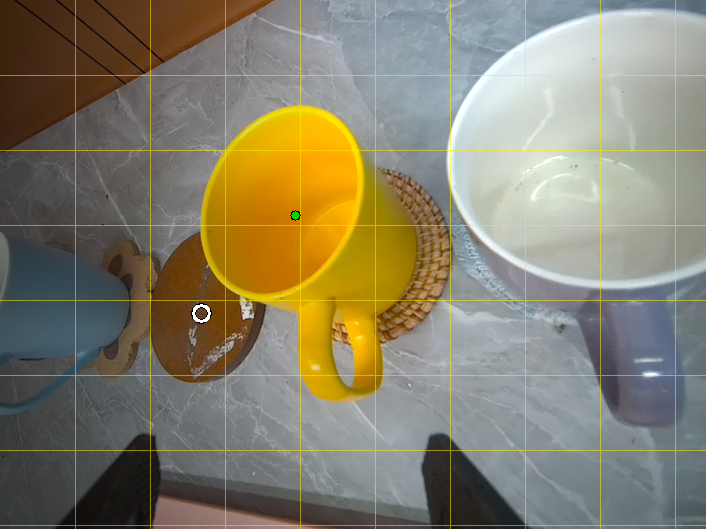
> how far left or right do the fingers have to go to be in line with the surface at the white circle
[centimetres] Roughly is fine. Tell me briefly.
Estimate: 7 centimeters left.
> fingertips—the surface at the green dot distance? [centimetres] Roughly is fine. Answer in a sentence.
I estimate 15 centimeters.
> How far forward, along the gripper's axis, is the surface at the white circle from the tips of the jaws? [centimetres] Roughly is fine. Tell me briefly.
About 17 centimeters, forward only.
